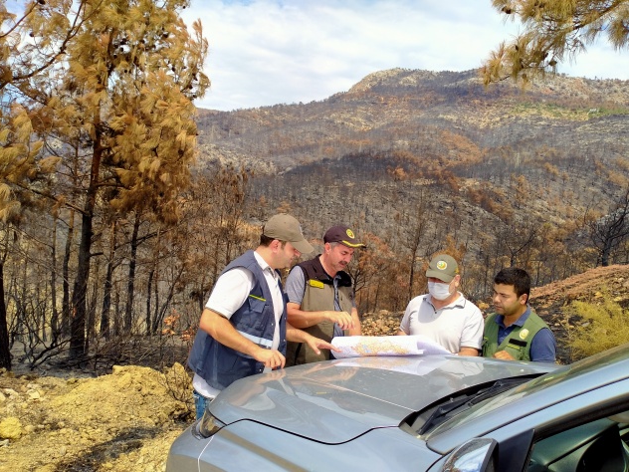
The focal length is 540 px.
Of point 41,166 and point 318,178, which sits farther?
point 318,178

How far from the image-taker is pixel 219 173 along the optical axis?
13193mm

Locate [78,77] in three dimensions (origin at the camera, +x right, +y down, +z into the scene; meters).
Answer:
(-3.48, -2.34, 7.88)

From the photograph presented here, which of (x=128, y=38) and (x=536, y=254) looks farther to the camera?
(x=536, y=254)

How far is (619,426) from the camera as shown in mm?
1549

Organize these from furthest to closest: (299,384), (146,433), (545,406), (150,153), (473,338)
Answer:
(150,153), (146,433), (473,338), (299,384), (545,406)

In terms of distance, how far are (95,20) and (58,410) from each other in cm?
567

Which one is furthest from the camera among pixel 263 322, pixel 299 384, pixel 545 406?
pixel 263 322

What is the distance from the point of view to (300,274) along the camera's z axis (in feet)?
11.3

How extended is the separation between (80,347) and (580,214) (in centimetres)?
6299

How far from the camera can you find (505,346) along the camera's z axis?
3.16m

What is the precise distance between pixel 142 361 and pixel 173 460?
635 cm

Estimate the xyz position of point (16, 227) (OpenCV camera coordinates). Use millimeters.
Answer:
(-4103, -116, 7367)

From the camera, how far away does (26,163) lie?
680 cm

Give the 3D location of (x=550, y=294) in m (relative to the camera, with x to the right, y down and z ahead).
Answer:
(4.97, 1.22, 11.26)

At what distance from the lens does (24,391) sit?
5.29m

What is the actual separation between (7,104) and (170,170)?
122 inches

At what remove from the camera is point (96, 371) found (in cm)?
718

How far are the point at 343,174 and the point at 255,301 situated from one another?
72.5 m

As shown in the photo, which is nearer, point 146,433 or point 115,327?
point 146,433

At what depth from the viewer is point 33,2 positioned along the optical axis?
6766 mm

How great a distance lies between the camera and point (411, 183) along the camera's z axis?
70.5m

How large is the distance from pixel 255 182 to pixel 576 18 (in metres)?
63.6
